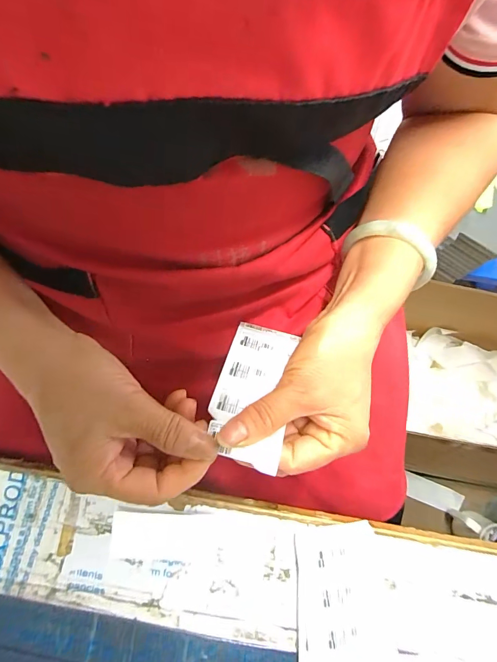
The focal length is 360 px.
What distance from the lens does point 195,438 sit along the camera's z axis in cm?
21.9

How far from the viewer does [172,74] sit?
150mm

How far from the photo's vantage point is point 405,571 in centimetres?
28.0

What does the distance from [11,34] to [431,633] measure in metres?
0.425

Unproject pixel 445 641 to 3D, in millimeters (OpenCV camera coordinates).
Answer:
(147, 232, 271)

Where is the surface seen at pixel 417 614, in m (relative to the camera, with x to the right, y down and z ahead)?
(0.128, 0.214, 0.275)

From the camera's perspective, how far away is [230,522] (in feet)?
0.945

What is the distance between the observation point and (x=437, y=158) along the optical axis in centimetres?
27.4

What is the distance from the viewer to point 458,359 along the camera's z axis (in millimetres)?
985

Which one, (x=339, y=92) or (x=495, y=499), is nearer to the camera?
(x=339, y=92)

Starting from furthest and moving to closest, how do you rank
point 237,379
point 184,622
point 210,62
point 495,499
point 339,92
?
point 495,499 > point 184,622 > point 237,379 > point 339,92 > point 210,62

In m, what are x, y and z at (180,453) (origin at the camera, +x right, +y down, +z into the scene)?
(-0.040, 0.072, 0.215)

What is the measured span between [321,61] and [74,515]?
34.3cm

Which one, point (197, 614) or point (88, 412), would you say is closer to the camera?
point (88, 412)

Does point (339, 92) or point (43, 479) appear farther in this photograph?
point (43, 479)

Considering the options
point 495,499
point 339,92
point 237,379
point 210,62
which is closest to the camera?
point 210,62

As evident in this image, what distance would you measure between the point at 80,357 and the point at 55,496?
6.10 inches

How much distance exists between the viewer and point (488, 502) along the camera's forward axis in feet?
2.662

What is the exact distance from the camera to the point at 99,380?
0.206 m

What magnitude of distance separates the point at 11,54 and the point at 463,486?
1.050 meters

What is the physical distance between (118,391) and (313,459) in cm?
12.3

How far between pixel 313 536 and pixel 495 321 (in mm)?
1007

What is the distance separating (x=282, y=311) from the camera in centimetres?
32.7
